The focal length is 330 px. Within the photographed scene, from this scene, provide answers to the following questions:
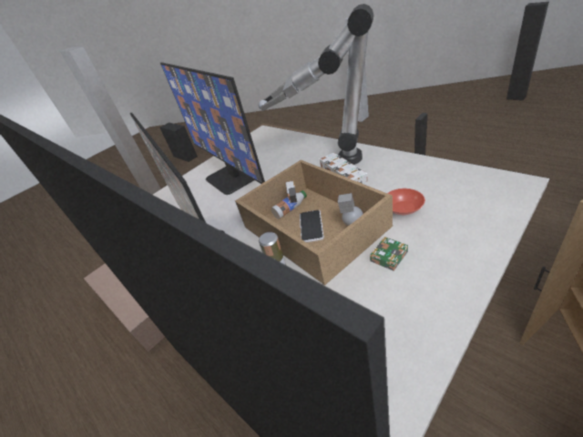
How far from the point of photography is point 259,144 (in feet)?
5.480

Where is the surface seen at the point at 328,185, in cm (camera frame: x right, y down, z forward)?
(12.8, -11.6, 114.7)

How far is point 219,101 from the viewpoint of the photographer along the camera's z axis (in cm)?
110.3

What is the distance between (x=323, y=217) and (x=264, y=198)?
0.218 metres

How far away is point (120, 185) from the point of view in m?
0.407

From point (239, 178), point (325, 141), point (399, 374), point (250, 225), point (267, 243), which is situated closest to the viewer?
point (399, 374)

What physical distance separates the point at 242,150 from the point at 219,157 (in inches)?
11.14

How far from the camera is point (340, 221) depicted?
1084mm

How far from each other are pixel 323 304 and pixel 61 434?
6.943ft

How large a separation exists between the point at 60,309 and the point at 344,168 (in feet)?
7.573

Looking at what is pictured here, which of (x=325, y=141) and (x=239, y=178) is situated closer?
(x=239, y=178)

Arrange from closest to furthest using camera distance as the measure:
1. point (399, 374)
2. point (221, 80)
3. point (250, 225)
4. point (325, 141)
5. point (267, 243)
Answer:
point (399, 374) < point (267, 243) < point (221, 80) < point (250, 225) < point (325, 141)

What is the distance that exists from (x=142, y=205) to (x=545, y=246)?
227.3 centimetres

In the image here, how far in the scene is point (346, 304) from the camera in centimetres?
20.9

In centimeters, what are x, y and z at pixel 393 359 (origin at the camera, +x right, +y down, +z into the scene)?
(22.0, 30.3, 70.9)

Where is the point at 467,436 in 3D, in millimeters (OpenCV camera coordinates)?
(700, 866, 1309)

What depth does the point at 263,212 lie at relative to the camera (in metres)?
1.180

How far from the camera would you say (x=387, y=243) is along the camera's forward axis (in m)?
0.932

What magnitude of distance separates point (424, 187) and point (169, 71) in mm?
1089

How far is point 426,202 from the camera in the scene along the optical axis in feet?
3.525

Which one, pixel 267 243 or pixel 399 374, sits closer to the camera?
pixel 399 374

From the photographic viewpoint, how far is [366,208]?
105.1 centimetres

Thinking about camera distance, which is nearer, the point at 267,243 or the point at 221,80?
the point at 267,243
